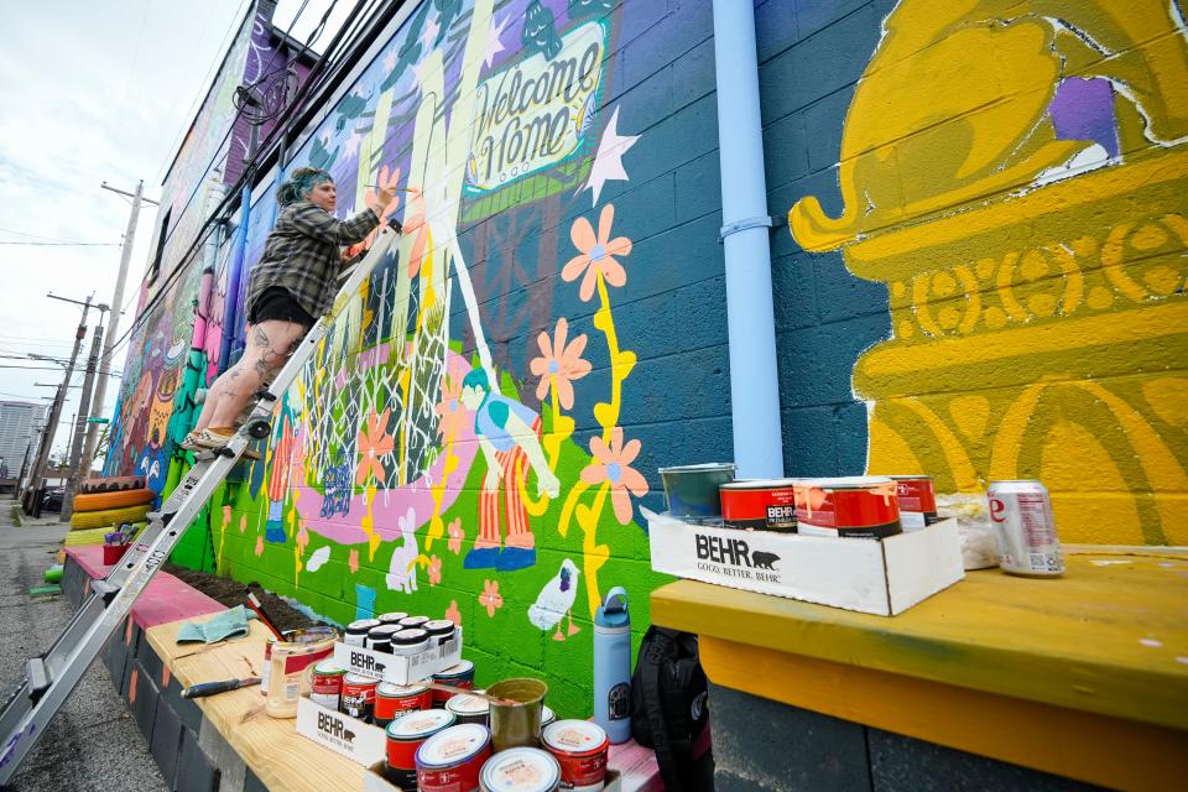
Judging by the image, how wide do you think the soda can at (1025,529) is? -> about 7.5 centimetres
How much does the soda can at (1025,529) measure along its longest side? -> about 12.3 centimetres
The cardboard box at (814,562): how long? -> about 34.9 centimetres
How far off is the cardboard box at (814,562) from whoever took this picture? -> about 65.1 centimetres
